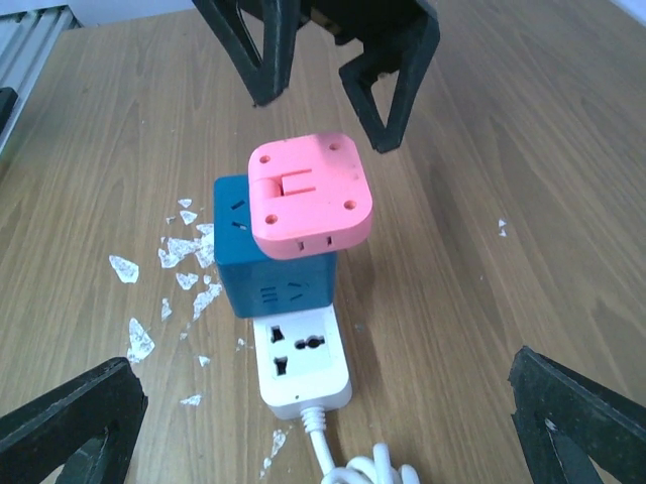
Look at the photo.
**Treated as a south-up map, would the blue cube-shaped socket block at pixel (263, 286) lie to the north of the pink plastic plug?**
yes

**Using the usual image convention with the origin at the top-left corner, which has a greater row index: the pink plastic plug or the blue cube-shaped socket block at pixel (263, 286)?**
the blue cube-shaped socket block

